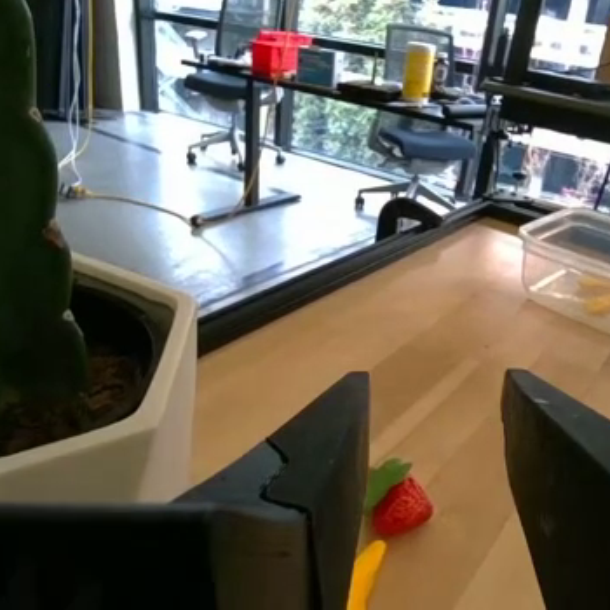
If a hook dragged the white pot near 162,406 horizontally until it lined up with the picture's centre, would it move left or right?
Right.
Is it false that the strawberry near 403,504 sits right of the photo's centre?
No.
